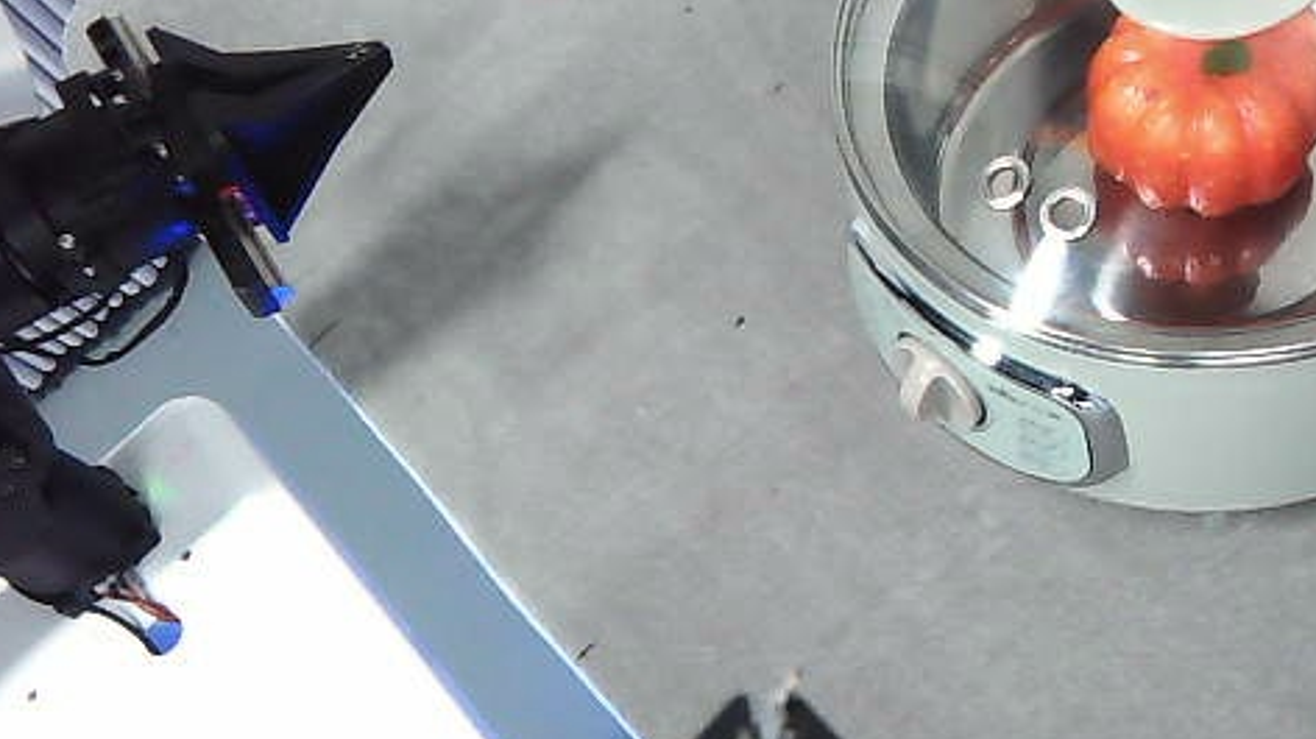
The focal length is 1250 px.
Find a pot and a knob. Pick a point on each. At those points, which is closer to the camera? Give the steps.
Pot: pixel (1311, 341), depth ≈ 34.1 cm
Knob: pixel (932, 389), depth ≈ 41.2 cm
Compare the depths: 34.1 < 41.2
Closer: pot
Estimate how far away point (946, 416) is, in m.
0.429
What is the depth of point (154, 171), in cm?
43.4
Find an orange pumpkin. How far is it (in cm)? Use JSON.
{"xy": [1205, 126], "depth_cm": 41.3}
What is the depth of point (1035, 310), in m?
0.368
